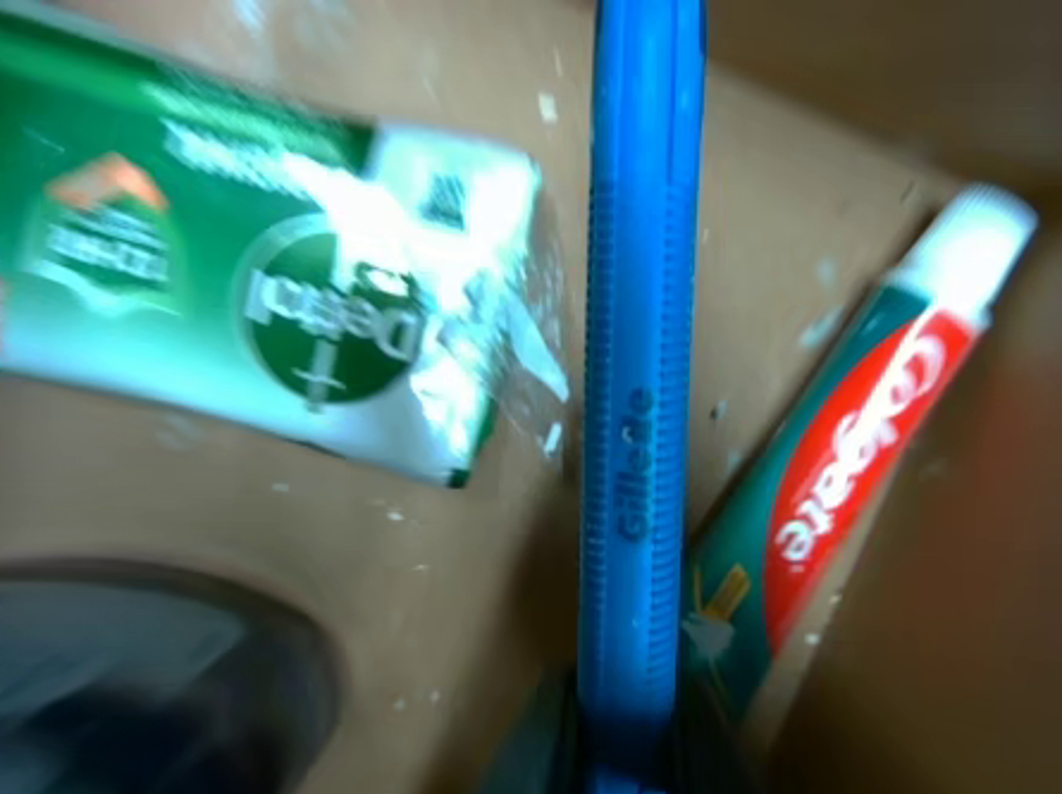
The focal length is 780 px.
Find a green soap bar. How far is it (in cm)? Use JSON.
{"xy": [218, 251], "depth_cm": 11.5}
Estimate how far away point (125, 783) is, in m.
0.097
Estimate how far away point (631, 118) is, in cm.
6.9
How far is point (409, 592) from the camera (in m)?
0.155
